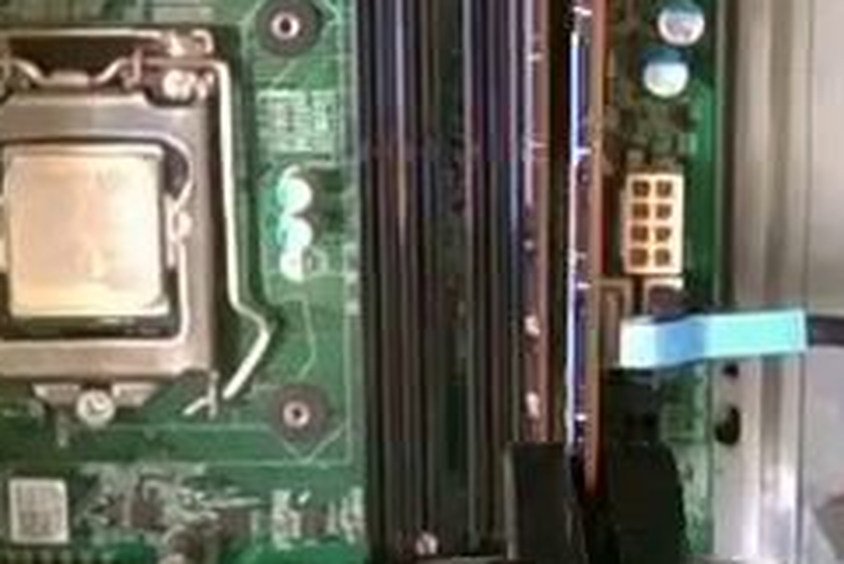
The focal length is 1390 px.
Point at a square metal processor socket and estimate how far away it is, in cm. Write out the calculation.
Pixel: (78, 208)
Edge pixels: (84, 145), (84, 320)
Span in pixels = 320 - 145 = 175 px
Physical span ≈ 3.3 cm
Distance from the camera = focal length × physical span / span in pixels = 1390 × 3.3 / 175 = 26.2 cm
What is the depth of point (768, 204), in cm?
27.6
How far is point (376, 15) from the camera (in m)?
0.252
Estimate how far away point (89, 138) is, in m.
0.256
